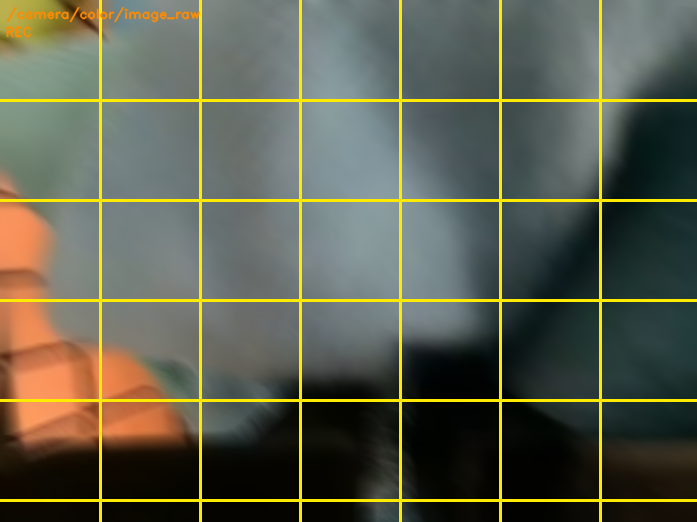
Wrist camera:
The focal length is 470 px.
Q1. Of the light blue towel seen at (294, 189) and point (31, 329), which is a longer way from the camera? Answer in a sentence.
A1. Of the pair the light blue towel seen at (294, 189) and point (31, 329), the one farther out is point (31, 329).

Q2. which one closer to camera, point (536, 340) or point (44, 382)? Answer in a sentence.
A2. Of point (536, 340) and point (44, 382), the one in front from the camera's view is point (536, 340).

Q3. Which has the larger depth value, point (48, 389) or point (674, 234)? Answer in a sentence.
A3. Depth comparison of point (48, 389) and point (674, 234): the farther is point (48, 389).

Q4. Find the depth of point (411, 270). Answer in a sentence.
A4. The range from the camera to point (411, 270) is 7.9 centimeters.

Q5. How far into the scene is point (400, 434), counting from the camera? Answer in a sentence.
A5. Along the camera's viewing axis, point (400, 434) is 9.1 centimeters out.

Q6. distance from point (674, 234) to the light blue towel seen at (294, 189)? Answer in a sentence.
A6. Measured point to point, point (674, 234) and the light blue towel seen at (294, 189) are 5.9 centimeters apart.

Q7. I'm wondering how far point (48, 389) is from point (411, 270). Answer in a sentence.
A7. Between point (411, 270) and point (48, 389), the distance is 20.0 centimeters.

